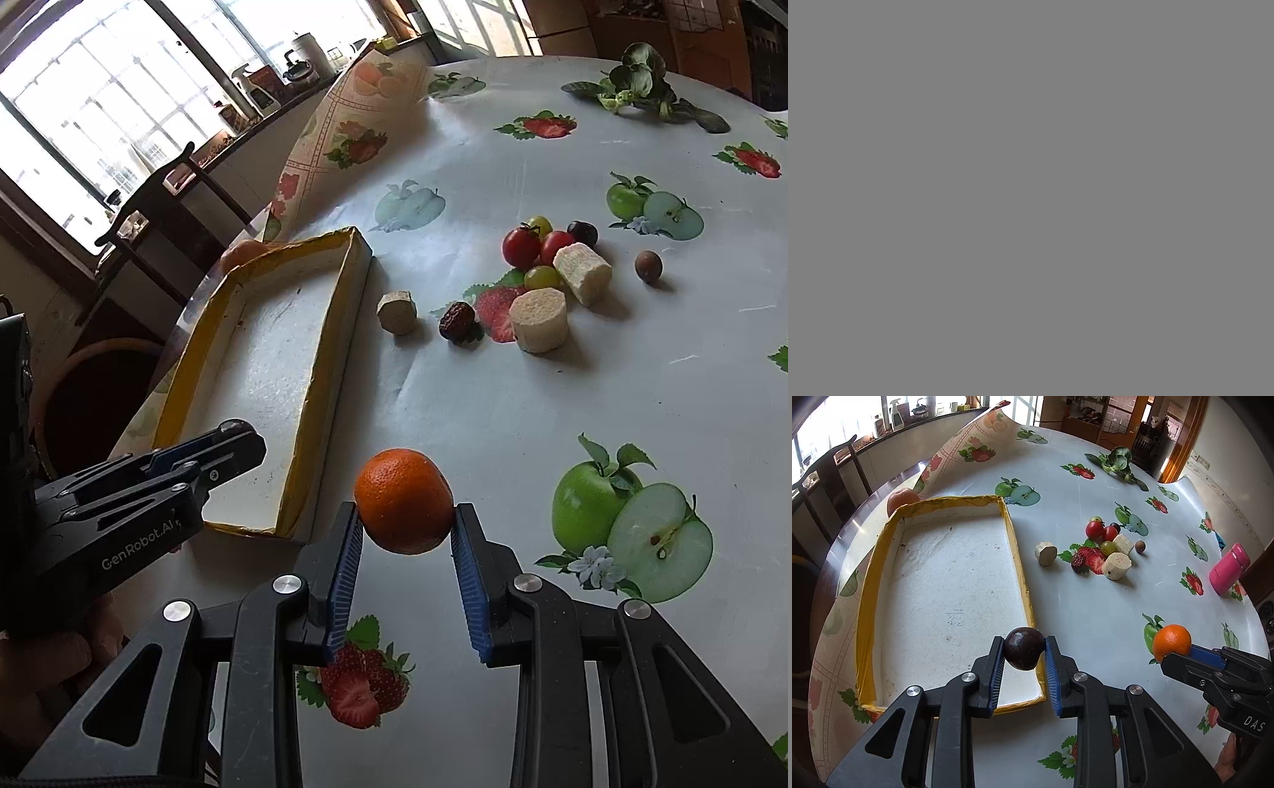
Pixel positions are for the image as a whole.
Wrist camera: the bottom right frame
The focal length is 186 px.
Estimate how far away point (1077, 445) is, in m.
0.42
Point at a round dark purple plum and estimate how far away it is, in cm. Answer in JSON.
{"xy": [1024, 652], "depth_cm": 10.8}
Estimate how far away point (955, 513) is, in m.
0.28
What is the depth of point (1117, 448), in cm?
39.3
